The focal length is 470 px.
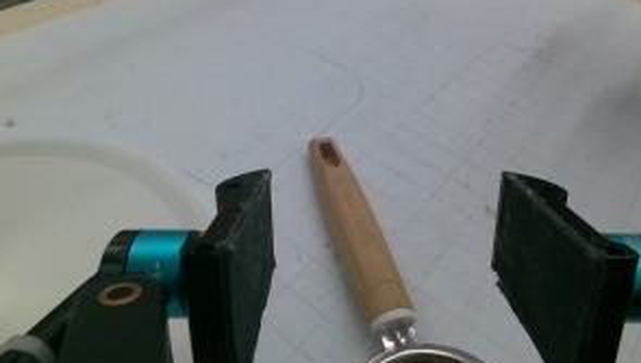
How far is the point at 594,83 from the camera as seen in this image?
362 mm

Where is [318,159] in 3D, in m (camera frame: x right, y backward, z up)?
(-0.001, -0.262, 0.012)

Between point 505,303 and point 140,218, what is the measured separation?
0.18m

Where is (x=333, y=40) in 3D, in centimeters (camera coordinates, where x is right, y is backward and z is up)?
(1.1, -37.5, 11.2)

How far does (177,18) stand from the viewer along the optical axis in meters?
0.38

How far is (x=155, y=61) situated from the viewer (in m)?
0.34

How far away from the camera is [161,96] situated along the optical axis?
0.31m

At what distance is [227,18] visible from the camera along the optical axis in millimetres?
386

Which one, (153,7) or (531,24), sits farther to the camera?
(531,24)

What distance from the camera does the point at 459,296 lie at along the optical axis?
22.4 centimetres

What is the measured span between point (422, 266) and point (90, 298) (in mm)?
189

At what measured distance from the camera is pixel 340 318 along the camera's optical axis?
0.21 metres

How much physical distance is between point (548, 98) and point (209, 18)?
0.27 meters

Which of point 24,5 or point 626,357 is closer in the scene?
point 626,357

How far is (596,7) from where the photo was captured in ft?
1.52

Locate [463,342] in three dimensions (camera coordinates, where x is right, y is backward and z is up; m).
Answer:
(0.064, -0.208, -0.072)

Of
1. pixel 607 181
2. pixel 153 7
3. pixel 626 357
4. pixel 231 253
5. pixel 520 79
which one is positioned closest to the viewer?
pixel 231 253

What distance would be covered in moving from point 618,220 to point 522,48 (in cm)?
18.4

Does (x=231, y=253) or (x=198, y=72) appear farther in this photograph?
(x=198, y=72)

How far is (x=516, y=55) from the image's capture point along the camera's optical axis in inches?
15.04

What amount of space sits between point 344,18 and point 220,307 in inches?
14.40

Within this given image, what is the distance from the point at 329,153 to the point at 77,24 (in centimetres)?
23.2

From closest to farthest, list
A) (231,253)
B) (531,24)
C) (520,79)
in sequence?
1. (231,253)
2. (520,79)
3. (531,24)
